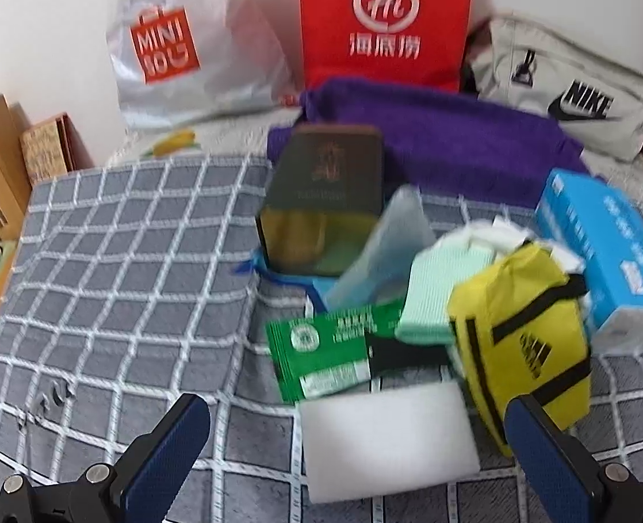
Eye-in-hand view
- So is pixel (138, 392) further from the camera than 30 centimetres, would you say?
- no
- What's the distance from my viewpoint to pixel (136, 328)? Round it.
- 23 centimetres
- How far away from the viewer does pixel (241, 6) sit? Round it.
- 34 centimetres
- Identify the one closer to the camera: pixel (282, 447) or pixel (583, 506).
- pixel (583, 506)
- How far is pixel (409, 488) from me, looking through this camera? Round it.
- 13 centimetres
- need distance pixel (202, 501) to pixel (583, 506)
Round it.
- 17 centimetres
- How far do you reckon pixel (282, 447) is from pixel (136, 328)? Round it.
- 14 centimetres
